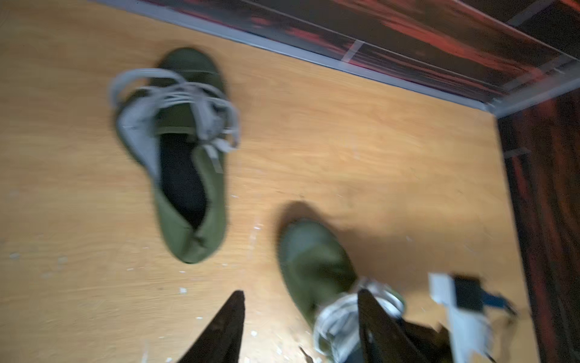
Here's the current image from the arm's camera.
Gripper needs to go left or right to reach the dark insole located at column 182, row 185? left
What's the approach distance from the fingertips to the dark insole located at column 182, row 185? around 0.135 meters
